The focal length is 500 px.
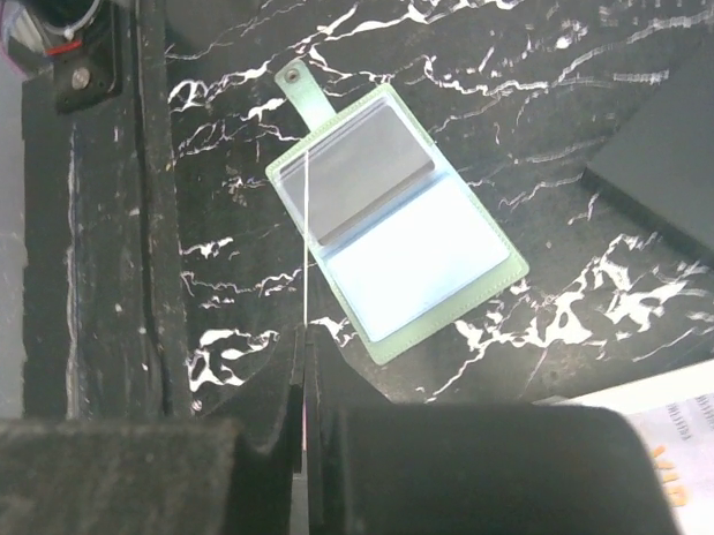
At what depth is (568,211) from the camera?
0.966 ft

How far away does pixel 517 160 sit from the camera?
308 mm

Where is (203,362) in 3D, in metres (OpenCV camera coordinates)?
(-0.106, 0.066, 0.337)

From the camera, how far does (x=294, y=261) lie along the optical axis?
0.334 meters

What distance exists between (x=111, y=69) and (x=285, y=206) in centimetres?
22.1

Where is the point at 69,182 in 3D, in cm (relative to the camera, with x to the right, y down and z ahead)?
(-24.4, -7.2, 40.4)

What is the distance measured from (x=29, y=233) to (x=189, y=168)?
0.536ft

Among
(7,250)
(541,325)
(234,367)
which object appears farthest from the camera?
(7,250)

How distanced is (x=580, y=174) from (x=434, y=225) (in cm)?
8.7

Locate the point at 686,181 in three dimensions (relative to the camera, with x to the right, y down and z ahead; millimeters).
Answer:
(161, -42, 258)

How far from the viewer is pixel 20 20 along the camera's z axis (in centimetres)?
46.6

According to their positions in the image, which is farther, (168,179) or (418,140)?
(168,179)

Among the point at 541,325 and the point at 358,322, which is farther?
the point at 358,322

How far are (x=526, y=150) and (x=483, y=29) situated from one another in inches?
3.55

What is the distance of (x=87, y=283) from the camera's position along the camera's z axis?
38.1 centimetres

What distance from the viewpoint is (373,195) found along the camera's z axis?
312 mm

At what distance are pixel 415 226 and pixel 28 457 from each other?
28.6cm

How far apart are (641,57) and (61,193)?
432 mm

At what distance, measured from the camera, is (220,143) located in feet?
1.219

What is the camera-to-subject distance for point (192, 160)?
0.376m

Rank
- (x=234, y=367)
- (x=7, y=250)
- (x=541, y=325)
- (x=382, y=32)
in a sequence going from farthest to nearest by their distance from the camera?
(x=7, y=250) > (x=382, y=32) > (x=234, y=367) > (x=541, y=325)

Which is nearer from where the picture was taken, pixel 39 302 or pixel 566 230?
pixel 566 230

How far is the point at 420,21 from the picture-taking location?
346 mm
